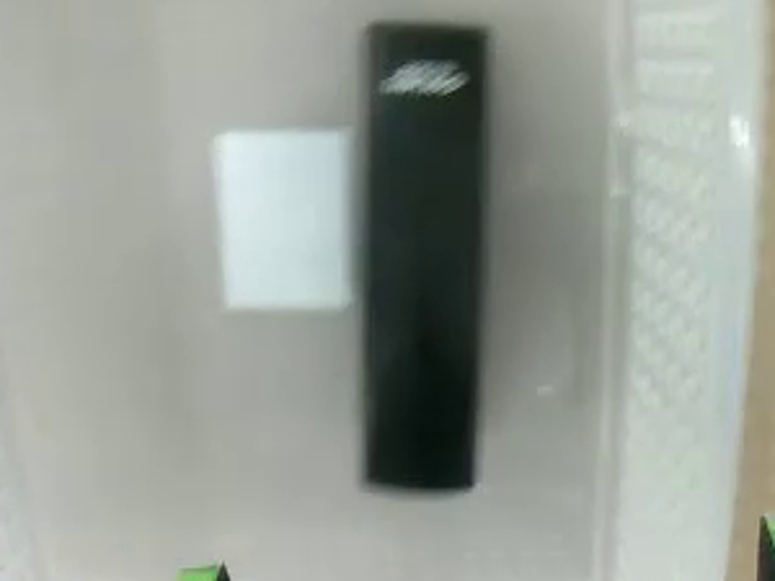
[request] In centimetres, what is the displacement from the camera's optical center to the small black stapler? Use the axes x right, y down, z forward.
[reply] (-0.1, -1.0, 21.5)
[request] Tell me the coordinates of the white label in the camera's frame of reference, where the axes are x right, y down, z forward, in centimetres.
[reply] (-4.0, -2.2, 25.8)
